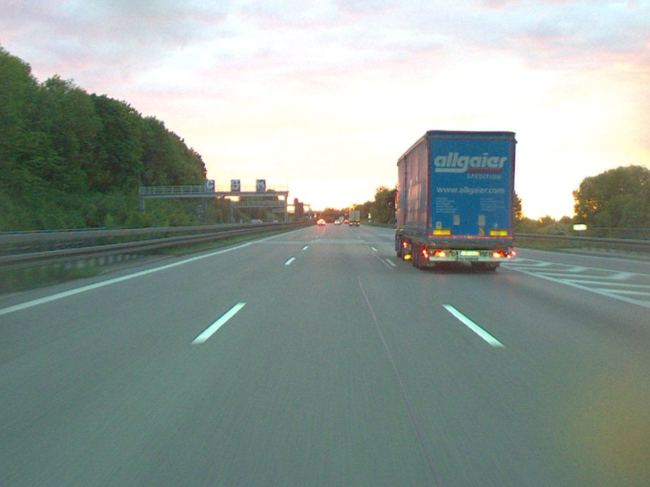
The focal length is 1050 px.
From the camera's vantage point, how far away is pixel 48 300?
1990cm

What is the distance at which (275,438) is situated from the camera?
7.37 meters

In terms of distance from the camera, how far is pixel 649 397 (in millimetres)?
8947

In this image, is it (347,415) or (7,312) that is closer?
(347,415)

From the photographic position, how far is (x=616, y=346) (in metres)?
13.1

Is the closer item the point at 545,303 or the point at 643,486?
the point at 643,486

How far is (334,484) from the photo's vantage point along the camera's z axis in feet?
20.3

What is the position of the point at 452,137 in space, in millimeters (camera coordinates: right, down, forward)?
(3603, -2864, 29600)

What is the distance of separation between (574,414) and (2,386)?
5.06 m

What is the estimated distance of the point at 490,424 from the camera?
7.90 metres

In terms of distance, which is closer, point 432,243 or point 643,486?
point 643,486

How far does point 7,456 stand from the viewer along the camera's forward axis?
6.90 meters

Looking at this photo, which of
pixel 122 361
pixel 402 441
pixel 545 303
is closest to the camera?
pixel 402 441

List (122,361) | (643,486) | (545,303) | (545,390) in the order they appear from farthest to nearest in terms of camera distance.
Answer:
1. (545,303)
2. (122,361)
3. (545,390)
4. (643,486)

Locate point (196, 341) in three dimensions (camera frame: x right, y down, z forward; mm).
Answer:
(-1605, 1163, 13288)

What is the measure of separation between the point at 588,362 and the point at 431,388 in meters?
2.57

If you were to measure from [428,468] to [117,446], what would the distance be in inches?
83.9

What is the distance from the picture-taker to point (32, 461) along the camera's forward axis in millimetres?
6758

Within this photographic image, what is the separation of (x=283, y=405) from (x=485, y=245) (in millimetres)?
24320

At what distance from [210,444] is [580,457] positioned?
8.02 feet

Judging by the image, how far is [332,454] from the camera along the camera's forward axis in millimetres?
6898

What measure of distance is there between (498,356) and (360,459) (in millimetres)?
5298

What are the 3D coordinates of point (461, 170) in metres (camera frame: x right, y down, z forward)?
(3.86, -1.98, 29.62)
